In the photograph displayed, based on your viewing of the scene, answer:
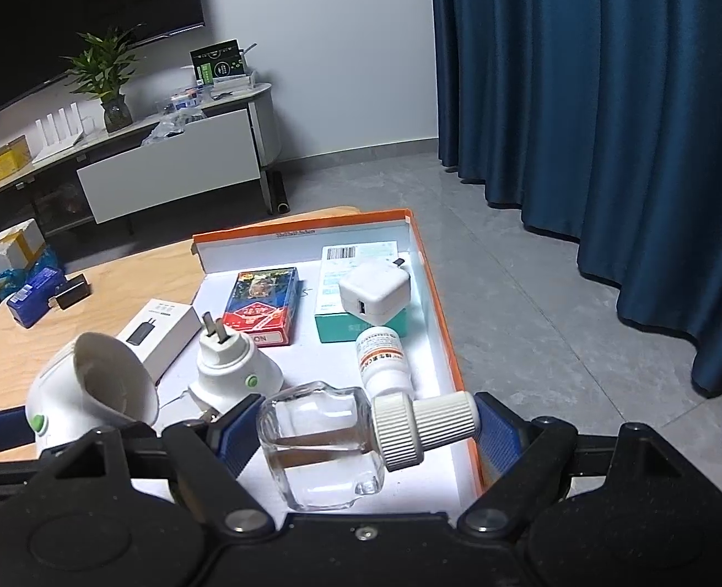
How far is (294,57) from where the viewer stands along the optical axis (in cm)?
139.9

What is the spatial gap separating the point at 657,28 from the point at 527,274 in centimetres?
69.5

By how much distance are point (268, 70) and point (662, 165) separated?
1.386 meters

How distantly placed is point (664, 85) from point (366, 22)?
3.800 ft

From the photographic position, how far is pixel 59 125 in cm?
124.0

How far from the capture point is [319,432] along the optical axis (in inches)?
4.20

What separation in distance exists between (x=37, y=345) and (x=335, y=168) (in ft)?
4.871

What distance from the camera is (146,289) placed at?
16.59 inches

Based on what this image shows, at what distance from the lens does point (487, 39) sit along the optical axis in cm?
112.1

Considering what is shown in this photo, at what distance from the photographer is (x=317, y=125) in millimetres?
1601

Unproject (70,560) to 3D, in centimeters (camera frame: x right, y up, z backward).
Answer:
(-4.1, -3.7, -3.8)

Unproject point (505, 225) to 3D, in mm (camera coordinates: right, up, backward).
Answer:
(445, 212, -1213)

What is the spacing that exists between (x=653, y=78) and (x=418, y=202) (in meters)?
0.908

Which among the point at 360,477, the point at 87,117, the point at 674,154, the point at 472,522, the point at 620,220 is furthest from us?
the point at 87,117

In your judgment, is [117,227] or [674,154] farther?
[117,227]

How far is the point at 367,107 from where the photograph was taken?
157.8cm

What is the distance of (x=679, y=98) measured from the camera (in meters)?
0.519

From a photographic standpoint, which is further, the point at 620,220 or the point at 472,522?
the point at 620,220

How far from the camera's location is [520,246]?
1.113m

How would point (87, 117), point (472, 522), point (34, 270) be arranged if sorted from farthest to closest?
1. point (87, 117)
2. point (34, 270)
3. point (472, 522)

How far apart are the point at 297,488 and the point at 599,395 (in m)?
0.761

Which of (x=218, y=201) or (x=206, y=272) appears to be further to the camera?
(x=218, y=201)

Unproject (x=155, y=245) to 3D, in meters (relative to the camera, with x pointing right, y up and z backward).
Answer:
(-0.735, 0.175, -1.342)
